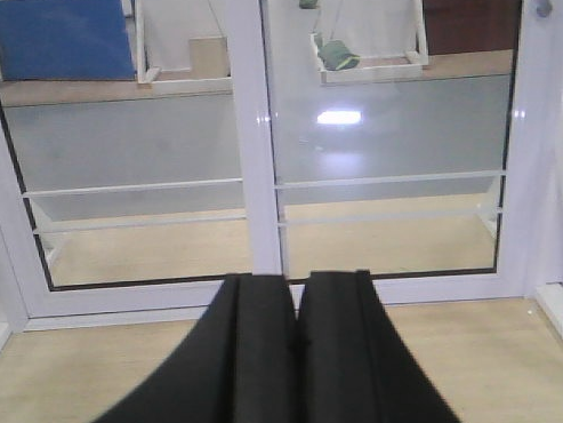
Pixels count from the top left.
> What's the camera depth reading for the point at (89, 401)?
1.30 m
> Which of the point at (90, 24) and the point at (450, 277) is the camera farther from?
the point at (450, 277)
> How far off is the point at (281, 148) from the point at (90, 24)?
0.50 m
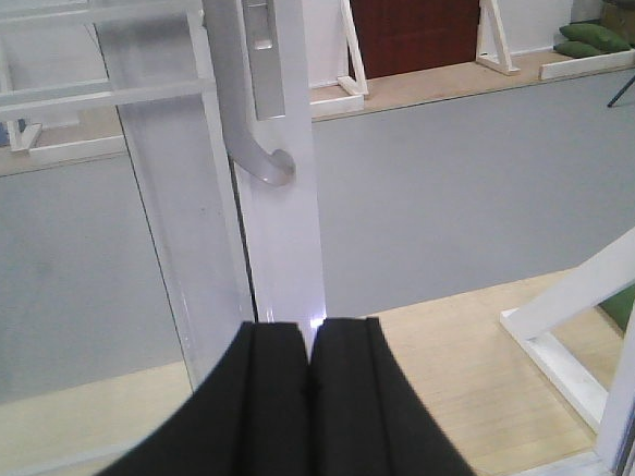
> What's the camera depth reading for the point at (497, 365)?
1.25 m
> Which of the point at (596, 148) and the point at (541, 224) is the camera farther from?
the point at (596, 148)
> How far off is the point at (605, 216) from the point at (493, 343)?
0.75 m
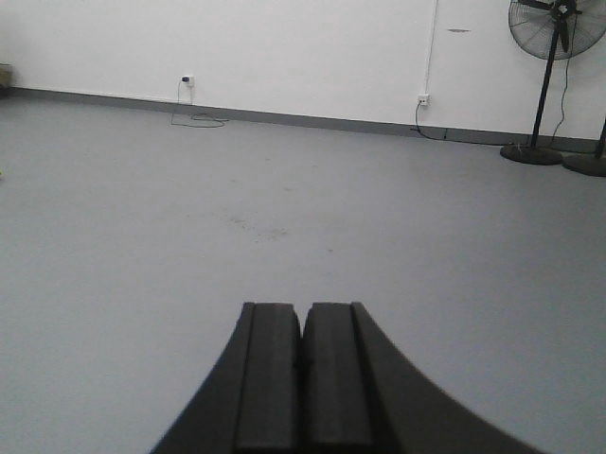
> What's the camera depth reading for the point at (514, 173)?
2.92 m
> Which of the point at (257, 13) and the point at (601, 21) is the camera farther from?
the point at (257, 13)
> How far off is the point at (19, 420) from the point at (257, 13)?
3.28 m
